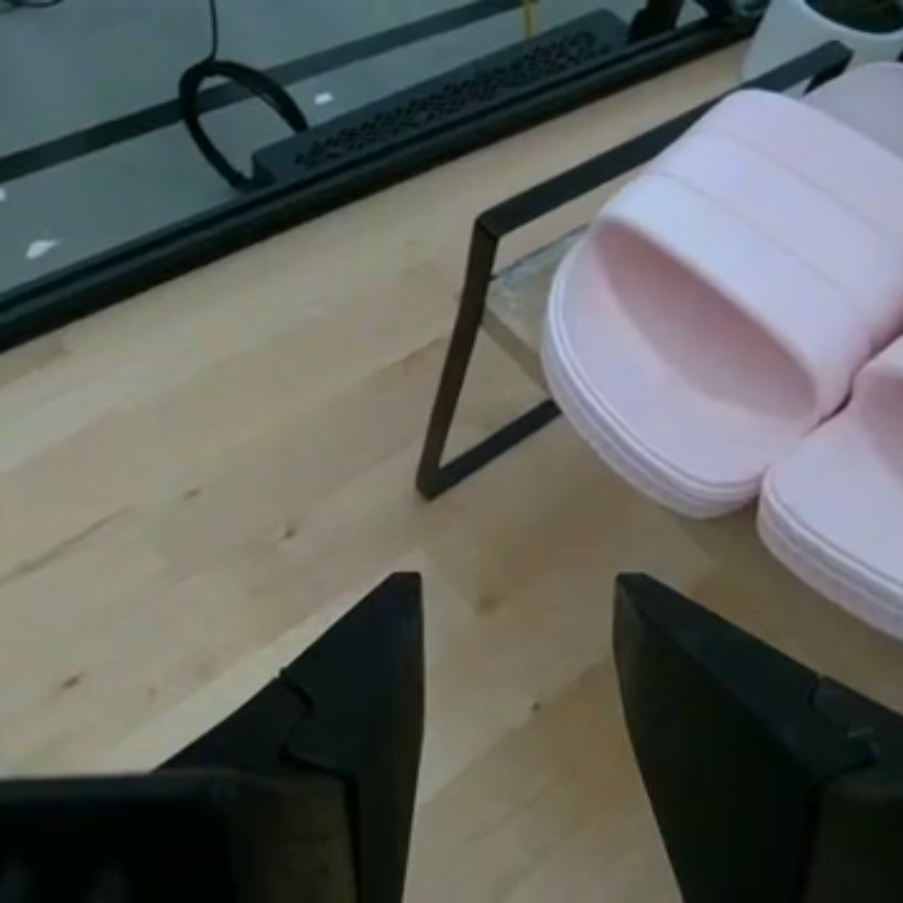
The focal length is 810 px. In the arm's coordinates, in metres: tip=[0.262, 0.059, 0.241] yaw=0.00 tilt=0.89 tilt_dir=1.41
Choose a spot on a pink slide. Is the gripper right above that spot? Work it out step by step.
Pink slide: pixel (758, 262)
Going straight down, the gripper lands at: (353, 816)
Offset right in the image ≈ 0.094 m
Offset up in the image ≈ 0.130 m
Image right, in the arm's axes = (cos(yaw), sin(yaw)) = (cos(0.00), sin(0.00)) = (1.000, 0.000)
Image up, in the arm's axes = (-sin(yaw), cos(yaw)) = (0.000, 1.000)
Move = offset right × image right + offset up × image up = 0.094 × (1.000, 0.000) + 0.130 × (0.000, 1.000) = (0.094, 0.130) m
New position = tip + move = (0.262, 0.059) + (0.094, 0.130) = (0.356, 0.189) m
Length of the move = √(0.094² + 0.130²) = 0.160 m
Lined up (within 0.02 m)? 0.160 ≥ 0.02, so no
